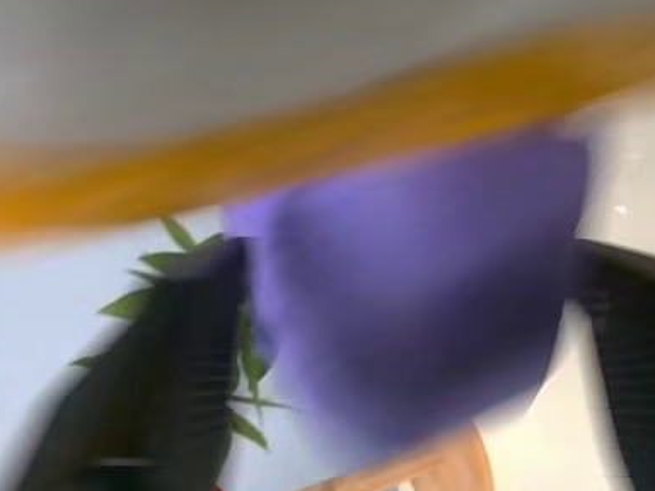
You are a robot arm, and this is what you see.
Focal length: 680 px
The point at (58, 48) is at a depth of 9.1 cm.
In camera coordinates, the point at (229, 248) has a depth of 9.4 cm.
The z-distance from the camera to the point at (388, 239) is 9.4 cm.
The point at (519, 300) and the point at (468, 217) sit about 1.4 cm from each other.
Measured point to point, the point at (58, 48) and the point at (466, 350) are 7.0 cm apart.
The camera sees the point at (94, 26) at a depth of 8.8 cm.
